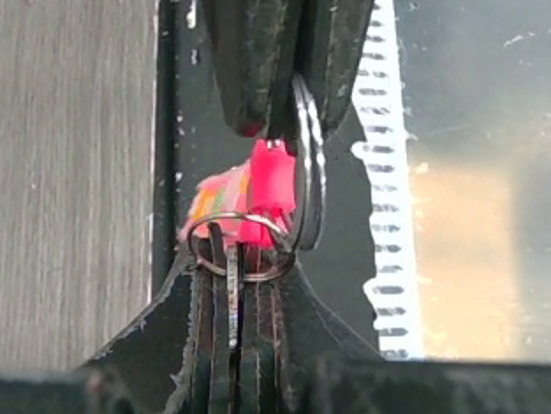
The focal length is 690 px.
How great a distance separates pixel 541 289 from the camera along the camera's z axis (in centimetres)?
38.6

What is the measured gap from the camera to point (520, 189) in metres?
0.397

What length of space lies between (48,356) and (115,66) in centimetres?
14.7

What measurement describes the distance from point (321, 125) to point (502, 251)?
0.312m

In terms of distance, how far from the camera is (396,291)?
1.194 feet

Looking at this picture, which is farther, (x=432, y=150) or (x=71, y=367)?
(x=432, y=150)

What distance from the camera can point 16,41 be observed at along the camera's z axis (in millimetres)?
342

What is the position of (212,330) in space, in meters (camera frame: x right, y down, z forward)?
(-0.009, 0.017, 0.096)

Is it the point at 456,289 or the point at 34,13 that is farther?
the point at 456,289

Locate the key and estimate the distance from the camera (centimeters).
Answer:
(233,279), 11.8 centimeters

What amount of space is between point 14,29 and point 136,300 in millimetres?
151

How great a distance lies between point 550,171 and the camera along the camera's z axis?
0.404m

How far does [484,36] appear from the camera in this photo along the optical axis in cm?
41.4

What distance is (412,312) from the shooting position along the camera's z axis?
36.4 cm

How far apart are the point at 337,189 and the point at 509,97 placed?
0.126m

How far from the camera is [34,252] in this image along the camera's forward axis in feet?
1.061

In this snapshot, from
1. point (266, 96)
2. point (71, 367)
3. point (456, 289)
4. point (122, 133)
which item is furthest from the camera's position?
point (456, 289)

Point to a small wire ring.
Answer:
(236,229)

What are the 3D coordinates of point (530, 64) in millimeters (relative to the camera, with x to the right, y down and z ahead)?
(154, -86, 417)
